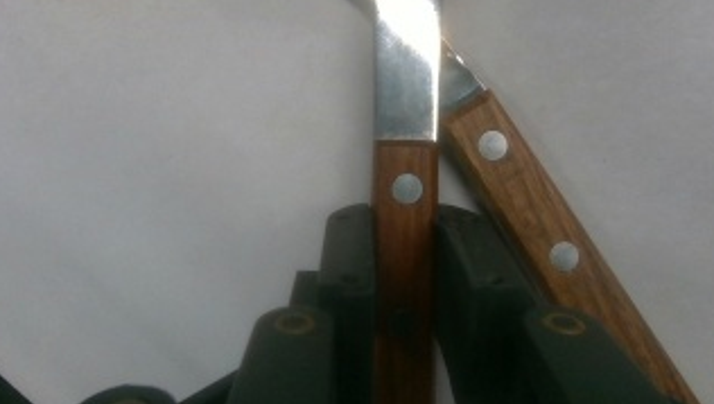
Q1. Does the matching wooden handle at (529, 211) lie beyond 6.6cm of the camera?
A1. yes

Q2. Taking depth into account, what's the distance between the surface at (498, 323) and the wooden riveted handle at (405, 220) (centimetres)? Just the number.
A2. 2.5

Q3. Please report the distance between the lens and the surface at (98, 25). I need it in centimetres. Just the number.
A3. 11.8

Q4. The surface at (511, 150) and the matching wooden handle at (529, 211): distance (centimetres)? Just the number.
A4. 1.3

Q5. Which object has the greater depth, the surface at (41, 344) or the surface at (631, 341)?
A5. surface at (41, 344)

